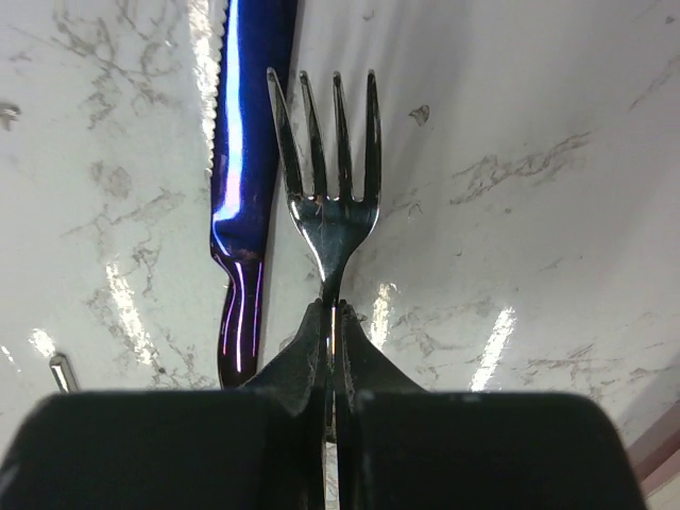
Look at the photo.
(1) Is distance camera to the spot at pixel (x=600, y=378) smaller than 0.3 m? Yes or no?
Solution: Yes
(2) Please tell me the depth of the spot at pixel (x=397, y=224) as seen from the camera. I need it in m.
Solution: 0.133 m, roughly.
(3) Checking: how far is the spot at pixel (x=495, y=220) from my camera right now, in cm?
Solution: It's about 13.0 cm away.
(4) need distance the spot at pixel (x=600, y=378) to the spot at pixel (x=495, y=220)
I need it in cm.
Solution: Around 9.8 cm.
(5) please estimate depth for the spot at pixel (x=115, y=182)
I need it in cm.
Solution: 13.1 cm from the camera.
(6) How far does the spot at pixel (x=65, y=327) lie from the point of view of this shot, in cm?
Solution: Looks like 17.8 cm.
